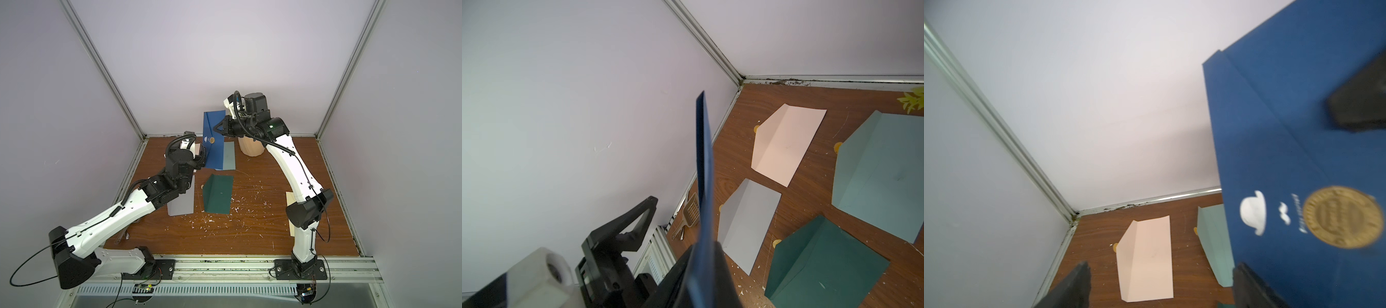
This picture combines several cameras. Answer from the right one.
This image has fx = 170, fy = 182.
### tool tip to the round gold seal at [1342, 217], distance please
Report lengths in inches. Answer in JSON.
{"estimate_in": 3.4}

